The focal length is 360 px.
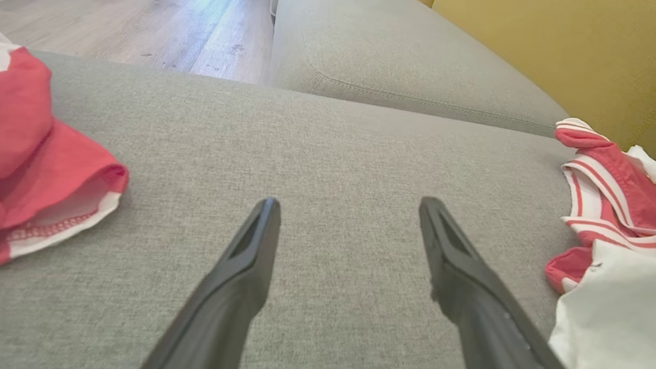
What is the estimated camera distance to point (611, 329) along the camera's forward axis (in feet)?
0.521

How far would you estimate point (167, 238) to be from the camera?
0.536 ft

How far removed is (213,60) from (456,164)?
48.14 inches

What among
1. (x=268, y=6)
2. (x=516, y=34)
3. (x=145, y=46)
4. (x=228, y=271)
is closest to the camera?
(x=228, y=271)

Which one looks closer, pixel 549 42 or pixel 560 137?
pixel 560 137

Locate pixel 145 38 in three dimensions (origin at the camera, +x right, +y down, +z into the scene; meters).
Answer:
(-0.660, -0.530, 1.307)

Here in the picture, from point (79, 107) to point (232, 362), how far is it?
0.232 meters

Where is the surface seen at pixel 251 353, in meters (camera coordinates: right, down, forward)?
(-0.028, 0.062, 0.133)

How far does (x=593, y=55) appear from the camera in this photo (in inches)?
26.78

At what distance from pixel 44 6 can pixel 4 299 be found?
1.665 metres

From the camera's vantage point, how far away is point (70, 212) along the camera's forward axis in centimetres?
15.4

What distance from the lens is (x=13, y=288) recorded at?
13.2 cm

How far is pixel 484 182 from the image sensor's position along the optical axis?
267mm

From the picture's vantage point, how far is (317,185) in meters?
0.217

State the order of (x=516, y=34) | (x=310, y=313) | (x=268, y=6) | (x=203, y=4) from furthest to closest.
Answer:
(x=268, y=6), (x=203, y=4), (x=516, y=34), (x=310, y=313)

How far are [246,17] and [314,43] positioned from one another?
1.414 meters

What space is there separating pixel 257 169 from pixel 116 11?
1.638 metres

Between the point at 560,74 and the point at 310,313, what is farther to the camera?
the point at 560,74

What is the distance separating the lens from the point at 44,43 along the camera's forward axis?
1.099 meters

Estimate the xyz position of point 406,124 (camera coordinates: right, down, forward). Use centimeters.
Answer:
(7.6, -5.8, 33.9)

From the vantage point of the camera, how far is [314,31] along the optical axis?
65.4cm

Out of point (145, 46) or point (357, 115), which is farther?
point (145, 46)

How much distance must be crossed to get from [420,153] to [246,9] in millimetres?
1949
